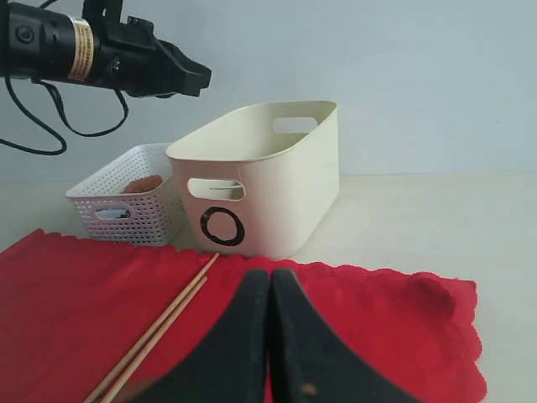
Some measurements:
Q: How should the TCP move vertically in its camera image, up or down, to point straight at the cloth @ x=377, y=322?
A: Down.
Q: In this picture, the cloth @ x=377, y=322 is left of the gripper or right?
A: Right.
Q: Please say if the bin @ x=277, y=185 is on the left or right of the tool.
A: Right.
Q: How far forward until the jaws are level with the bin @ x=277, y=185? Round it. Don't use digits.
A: Thirty-one centimetres.
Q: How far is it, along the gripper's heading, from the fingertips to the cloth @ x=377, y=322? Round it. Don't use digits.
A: Nineteen centimetres.
